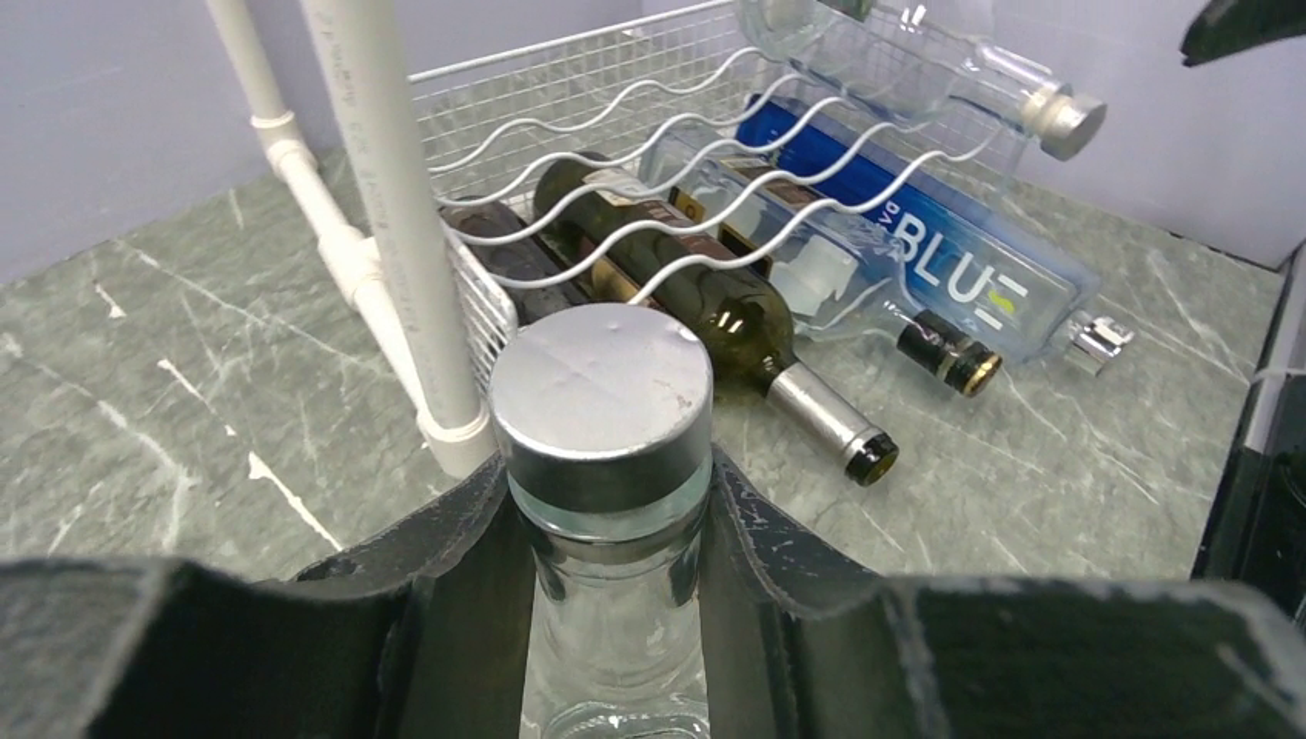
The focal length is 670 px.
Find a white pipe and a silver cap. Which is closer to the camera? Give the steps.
White pipe: at (373, 116), depth ≈ 21.2 cm
Silver cap: at (601, 381), depth ≈ 9.7 cm
Comparison: 9.7 < 21.2
Closer to the camera: silver cap
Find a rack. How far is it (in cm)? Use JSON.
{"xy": [646, 76], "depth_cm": 46.3}
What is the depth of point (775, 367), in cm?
35.4
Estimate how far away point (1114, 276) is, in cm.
50.3
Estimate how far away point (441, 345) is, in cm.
29.0
